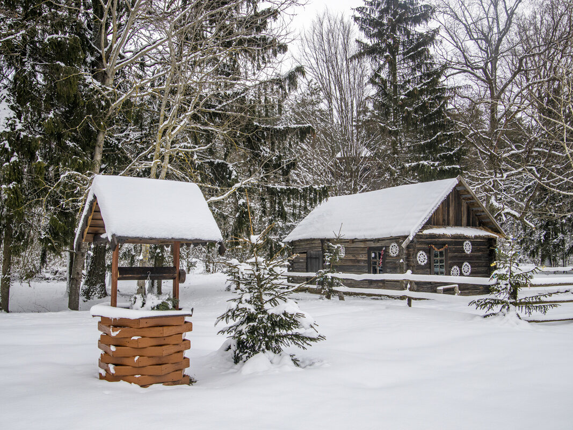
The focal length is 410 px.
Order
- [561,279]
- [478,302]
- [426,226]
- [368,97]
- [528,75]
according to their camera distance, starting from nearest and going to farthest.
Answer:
[478,302] < [561,279] < [426,226] < [528,75] < [368,97]

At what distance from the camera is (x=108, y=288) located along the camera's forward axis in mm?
27100

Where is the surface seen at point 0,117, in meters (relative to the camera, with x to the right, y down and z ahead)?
(-8.42, -2.85, 11.96)

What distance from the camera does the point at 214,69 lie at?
13400mm

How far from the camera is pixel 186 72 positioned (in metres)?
13.1

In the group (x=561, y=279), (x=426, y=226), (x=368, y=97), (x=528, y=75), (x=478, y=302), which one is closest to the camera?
(x=478, y=302)

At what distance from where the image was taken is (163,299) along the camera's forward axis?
6.27 m

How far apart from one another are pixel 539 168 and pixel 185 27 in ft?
66.4

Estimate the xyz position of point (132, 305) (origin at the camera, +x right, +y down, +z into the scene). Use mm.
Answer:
(-2298, 1345, 6125)

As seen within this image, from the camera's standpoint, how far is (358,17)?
26326mm

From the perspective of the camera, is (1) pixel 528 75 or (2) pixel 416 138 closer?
(1) pixel 528 75

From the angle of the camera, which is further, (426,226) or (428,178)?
(428,178)

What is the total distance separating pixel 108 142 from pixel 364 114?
1718 cm

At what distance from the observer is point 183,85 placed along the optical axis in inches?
500

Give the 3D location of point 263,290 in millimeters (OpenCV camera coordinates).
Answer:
(-382, 1243, 6808)

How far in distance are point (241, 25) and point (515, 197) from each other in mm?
21066

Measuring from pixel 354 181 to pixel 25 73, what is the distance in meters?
18.8

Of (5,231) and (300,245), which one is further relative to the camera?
(300,245)

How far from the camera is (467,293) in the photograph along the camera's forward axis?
59.5 ft

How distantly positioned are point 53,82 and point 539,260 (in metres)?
31.3

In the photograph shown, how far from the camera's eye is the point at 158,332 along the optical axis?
581cm

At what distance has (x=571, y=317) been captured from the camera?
35.8 feet

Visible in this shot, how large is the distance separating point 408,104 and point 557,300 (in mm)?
17087
